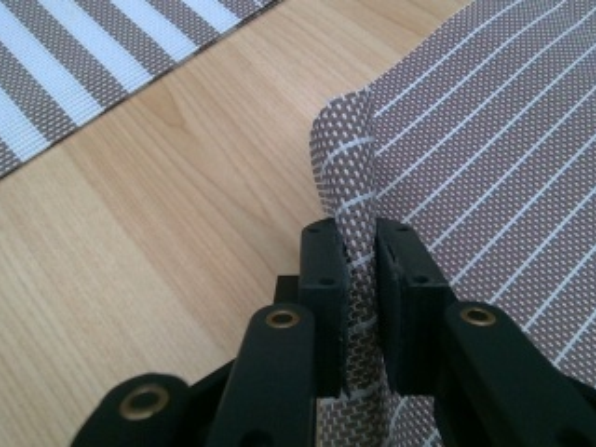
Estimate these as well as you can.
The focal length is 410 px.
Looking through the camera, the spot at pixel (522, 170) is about 13.2 cm away.
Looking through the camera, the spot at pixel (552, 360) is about 9.9 cm away.
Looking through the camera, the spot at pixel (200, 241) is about 13.9 cm away.
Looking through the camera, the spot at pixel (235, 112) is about 15.9 cm away.
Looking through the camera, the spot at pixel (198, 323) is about 12.9 cm away.
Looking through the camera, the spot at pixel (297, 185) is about 14.7 cm away.
